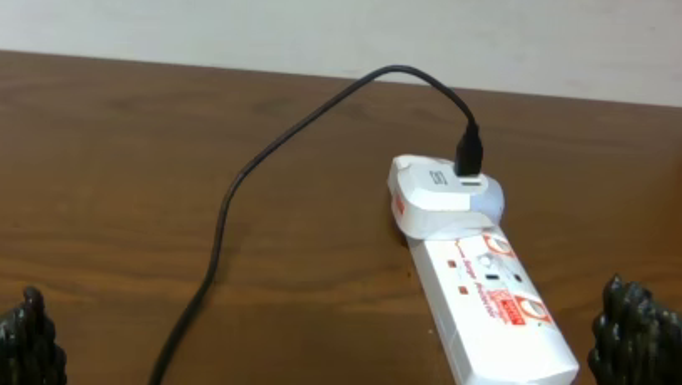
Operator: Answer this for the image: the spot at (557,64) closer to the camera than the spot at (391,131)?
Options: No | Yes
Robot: No
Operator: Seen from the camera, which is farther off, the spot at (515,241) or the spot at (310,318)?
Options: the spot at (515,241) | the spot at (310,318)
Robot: the spot at (515,241)
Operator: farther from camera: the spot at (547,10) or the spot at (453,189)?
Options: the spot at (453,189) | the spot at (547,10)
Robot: the spot at (547,10)
